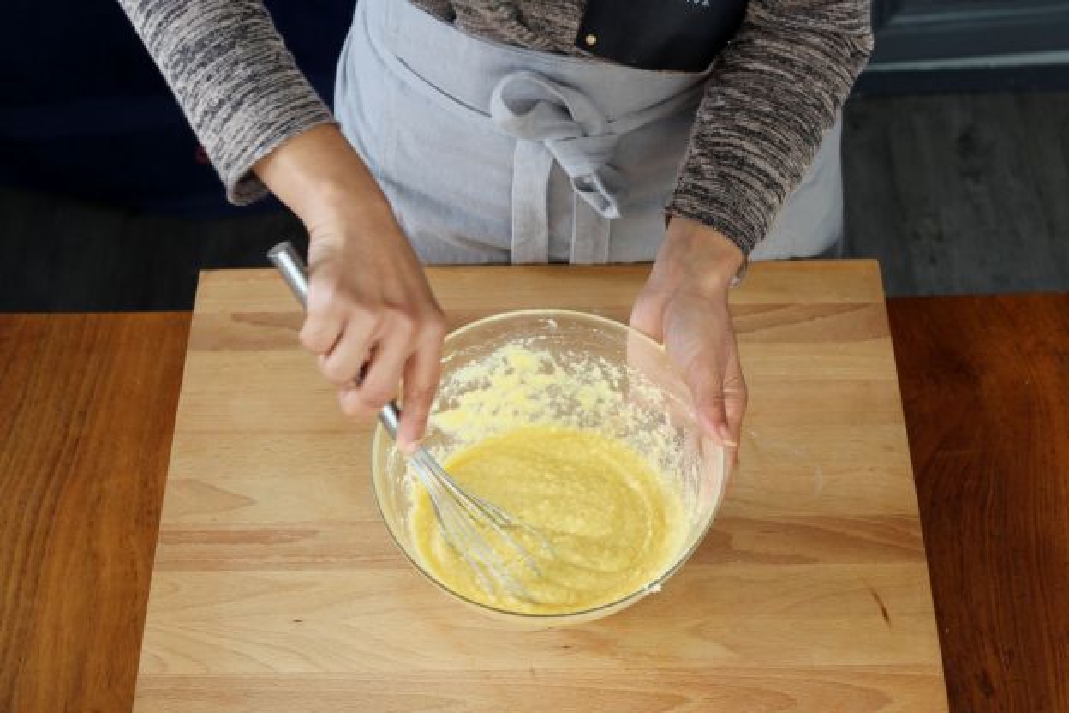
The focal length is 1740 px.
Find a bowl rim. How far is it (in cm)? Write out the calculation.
Position in the image: (600, 607)
Endpoints: (463, 326), (621, 604)
Apparent size = √((621 - 463)² + (604 - 326)²) = 320 px
True size ≈ 19.2 cm
Depth = focal length · true size / apparent size = 1740 · 19.2 / 320 = 104.4 cm
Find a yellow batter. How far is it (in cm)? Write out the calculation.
Position in the image: (567, 509)
Endpoints: (417, 509), (680, 527)
Apparent size = √((680 - 417)² + (527 - 509)²) = 264 px
True size ≈ 16.6 cm
Depth = focal length · true size / apparent size = 1740 · 16.6 / 264 = 109.4 cm
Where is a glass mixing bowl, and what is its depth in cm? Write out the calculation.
Position in the image: (567, 396)
Endpoints: (379, 427), (722, 448)
Apparent size = √((722 - 379)² + (448 - 427)²) = 344 px
True size ≈ 22.5 cm
Depth = focal length · true size / apparent size = 1740 · 22.5 / 344 = 113.8 cm
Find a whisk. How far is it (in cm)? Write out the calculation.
Position in the image: (446, 489)
Endpoints: (271, 249), (531, 599)
Apparent size = √((531 - 271)² + (599 - 249)²) = 436 px
True size ≈ 26.9 cm
Depth = focal length · true size / apparent size = 1740 · 26.9 / 436 = 107.4 cm
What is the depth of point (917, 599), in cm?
107.4
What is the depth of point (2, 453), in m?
1.199
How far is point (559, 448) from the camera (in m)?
1.136
